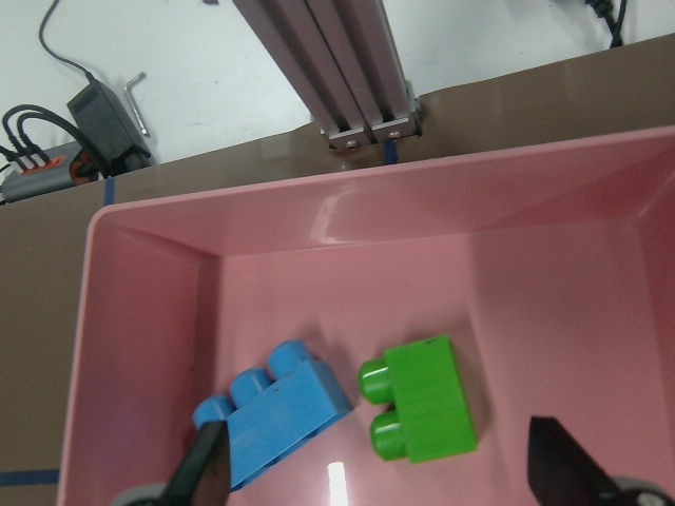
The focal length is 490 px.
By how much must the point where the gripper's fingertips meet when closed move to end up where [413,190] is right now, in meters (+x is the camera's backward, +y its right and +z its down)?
(-0.099, 0.028, -0.091)

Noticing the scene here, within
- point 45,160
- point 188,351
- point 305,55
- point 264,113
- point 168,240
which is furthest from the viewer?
point 45,160

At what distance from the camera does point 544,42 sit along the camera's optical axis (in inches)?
16.64

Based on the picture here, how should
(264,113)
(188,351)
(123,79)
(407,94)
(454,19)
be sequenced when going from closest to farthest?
(407,94)
(188,351)
(454,19)
(264,113)
(123,79)

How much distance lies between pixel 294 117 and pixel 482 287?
26.3cm

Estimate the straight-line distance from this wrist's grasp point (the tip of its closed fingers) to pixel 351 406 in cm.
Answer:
16.3

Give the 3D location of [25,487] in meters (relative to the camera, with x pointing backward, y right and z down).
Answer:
(-0.383, -0.247, 0.185)

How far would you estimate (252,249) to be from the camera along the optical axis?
35.7 cm

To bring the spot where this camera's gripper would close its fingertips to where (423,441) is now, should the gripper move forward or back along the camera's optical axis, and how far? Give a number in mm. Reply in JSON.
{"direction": "forward", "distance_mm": 110}

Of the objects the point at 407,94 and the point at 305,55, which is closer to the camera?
the point at 305,55

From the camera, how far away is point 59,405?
0.390m

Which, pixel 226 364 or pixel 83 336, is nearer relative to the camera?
pixel 83 336

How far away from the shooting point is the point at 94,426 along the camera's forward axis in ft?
0.917

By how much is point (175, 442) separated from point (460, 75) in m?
0.379

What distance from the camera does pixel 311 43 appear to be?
0.836 ft

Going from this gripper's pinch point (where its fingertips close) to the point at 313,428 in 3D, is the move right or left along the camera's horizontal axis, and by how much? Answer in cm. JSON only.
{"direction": "left", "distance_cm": 2.7}

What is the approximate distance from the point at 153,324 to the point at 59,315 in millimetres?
136

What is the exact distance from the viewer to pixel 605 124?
31.5 centimetres

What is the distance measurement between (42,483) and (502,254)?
0.385 m

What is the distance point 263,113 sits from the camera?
492mm

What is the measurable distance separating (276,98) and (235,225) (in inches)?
8.95

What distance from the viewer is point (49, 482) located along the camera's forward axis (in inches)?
14.86

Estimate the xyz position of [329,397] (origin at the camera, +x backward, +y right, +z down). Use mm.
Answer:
(-294, -6, 87)

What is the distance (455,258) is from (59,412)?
33.0 centimetres

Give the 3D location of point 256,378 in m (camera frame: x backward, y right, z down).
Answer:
(-0.314, -0.053, 0.081)

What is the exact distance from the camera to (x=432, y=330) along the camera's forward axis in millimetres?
318

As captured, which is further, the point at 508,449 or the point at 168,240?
the point at 168,240
